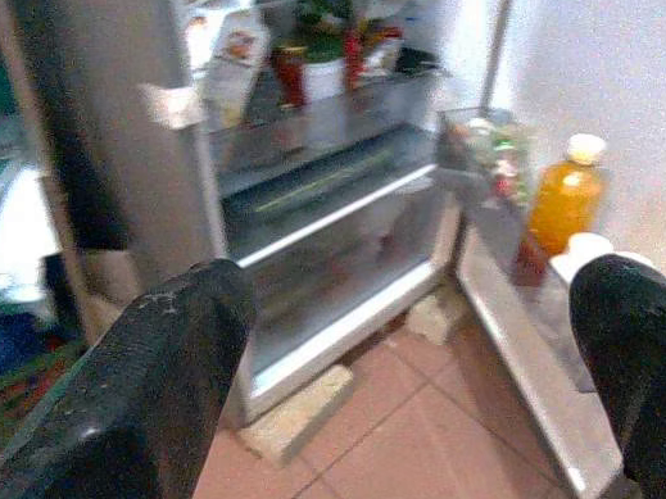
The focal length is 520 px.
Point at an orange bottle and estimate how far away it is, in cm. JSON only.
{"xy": [571, 186], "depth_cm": 53.2}
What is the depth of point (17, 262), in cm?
54.2
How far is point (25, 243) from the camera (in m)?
0.556
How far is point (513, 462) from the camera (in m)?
0.900
